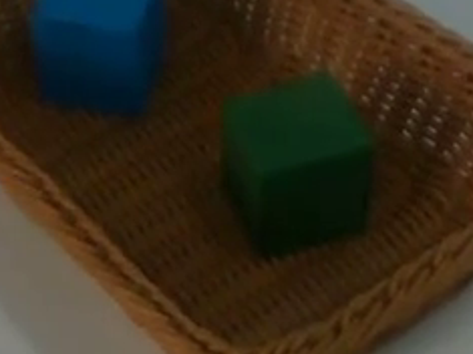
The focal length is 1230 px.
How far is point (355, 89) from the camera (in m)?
0.563
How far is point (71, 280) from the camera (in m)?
0.535
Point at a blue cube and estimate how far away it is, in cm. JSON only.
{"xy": [101, 5], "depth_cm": 55.2}
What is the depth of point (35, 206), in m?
0.478
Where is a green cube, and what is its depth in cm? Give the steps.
Pixel: (294, 139)
Edge pixels: (277, 87), (322, 241)
Apparent size = sqrt((322 - 277)^2 + (241 - 87)^2) = 160 px
Physical size ≈ 6.7 cm
Depth = focal length * physical size / apparent size = 1230 * 6.7 / 160 = 51.5 cm
